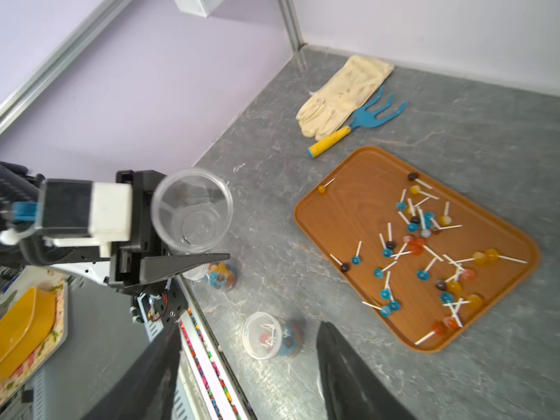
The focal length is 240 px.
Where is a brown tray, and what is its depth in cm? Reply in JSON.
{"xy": [344, 203], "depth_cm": 46.9}
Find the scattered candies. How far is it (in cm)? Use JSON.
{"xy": [418, 247], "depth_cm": 37.3}
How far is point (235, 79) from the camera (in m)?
0.749
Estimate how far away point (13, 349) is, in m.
0.647
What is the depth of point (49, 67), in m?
0.497
